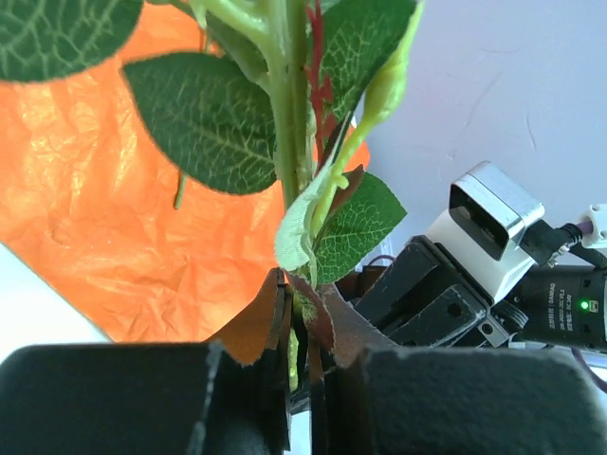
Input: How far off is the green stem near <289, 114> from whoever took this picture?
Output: Maybe 8.6 centimeters.
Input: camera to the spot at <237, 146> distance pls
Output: That's 10.6 centimeters.
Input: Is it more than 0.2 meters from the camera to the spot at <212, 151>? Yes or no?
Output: no
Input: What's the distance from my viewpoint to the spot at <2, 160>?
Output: 25.2 centimeters or so.
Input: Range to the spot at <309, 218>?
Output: Depth: 9.4 centimeters.
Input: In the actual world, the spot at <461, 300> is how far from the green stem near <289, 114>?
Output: 16.3 centimeters
